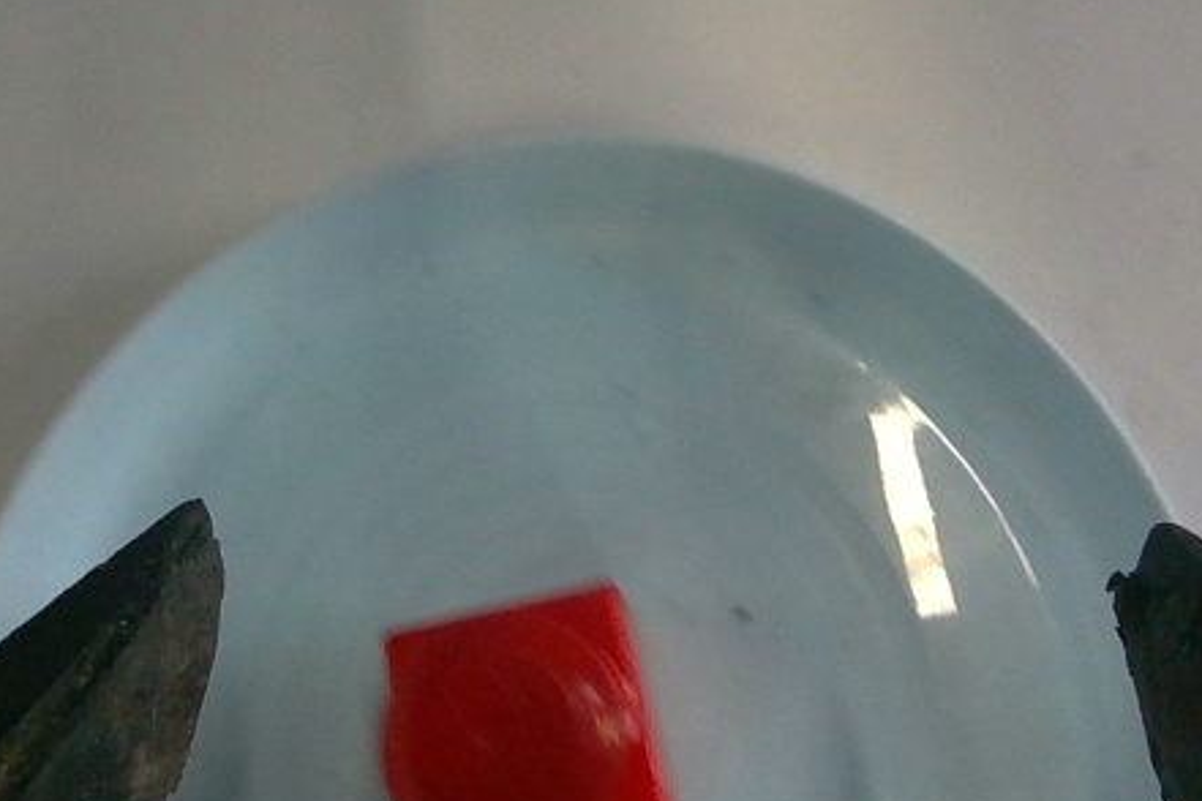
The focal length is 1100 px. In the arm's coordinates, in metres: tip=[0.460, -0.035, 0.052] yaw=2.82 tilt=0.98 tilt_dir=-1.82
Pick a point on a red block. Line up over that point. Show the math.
Red block: pixel (519, 731)
Going straight down, the gripper lands at: (683, 657)
Offset right in the image ≈ -0.017 m
Offset up in the image ≈ -0.015 m
Image right, in the arm's axes = (cos(yaw), sin(yaw)) = (cos(2.82), sin(2.82)) = (-0.949, 0.316)
Image up, in the arm's axes = (-sin(yaw), cos(yaw)) = (-0.316, -0.949)
Move = offset right × image right + offset up × image up = -0.017 × (-0.949, 0.316) + (-0.015) × (-0.316, -0.949) = (0.021, 0.009) m
Target = tip + move = (0.460, -0.035) + (0.021, 0.009) = (0.481, -0.026) m
Length of the move = √(0.021² + 0.009²) = 0.023 m
Lined up to begin with (within 0.02 m)? 0.023 ≥ 0.02, so no
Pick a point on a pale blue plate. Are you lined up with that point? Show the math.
Pale blue plate: pixel (772, 355)
Going straight down, the gripper lands at: (683, 657)
Offset right in the image ≈ 0.016 m
Offset up in the image ≈ 0.048 m
Image right, in the arm's axes = (cos(yaw), sin(yaw)) = (cos(2.82), sin(2.82)) = (-0.949, 0.316)
Image up, in the arm's axes = (-sin(yaw), cos(yaw)) = (-0.316, -0.949)
Move = offset right × image right + offset up × image up = 0.016 × (-0.949, 0.316) + 0.048 × (-0.316, -0.949) = (-0.030, -0.040) m
Target = tip + move = (0.460, -0.035) + (-0.030, -0.040) = (0.430, -0.075) m
Length of the move = √((-0.030)² + (-0.040)²) = 0.050 m
Lined up (within 0.02 m)? 0.050 ≥ 0.02, so no
